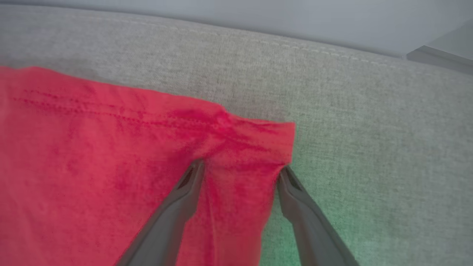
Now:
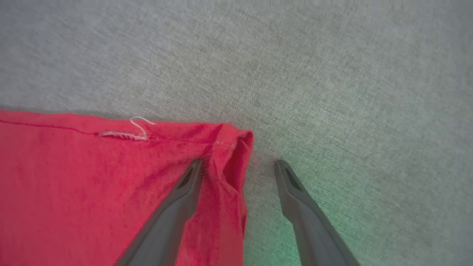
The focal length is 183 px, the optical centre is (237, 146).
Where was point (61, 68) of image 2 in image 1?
out of view
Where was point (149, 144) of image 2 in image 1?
moved
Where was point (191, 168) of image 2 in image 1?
on the gripper
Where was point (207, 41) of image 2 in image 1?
out of view
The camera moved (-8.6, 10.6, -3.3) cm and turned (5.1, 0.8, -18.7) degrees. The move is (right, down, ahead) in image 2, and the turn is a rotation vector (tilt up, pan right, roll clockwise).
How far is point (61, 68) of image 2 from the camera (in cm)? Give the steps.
Match in image 1: out of view, so can't triangulate
Depth by eye ≈ 10.3 cm
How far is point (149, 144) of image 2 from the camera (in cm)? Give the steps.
Match in image 1: it moved, so can't triangulate
Depth by eye ≈ 9.8 cm
